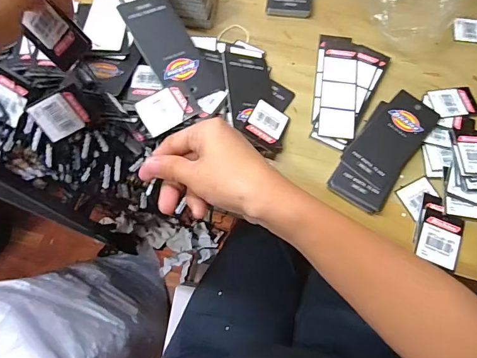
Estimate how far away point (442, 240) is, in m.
0.33
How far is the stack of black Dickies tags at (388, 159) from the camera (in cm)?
35.8
